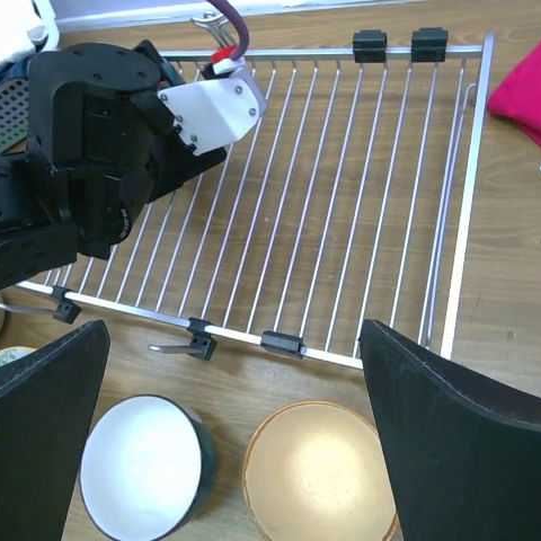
Left or right: which way does the round teal ceramic bowl at x=150, y=457 travel to reach the beige bowl at x=316, y=481 in this shot?
right
After a forward step of 50mm, would the gripper's fingertips sit short of the beige bowl at x=316, y=481?
no
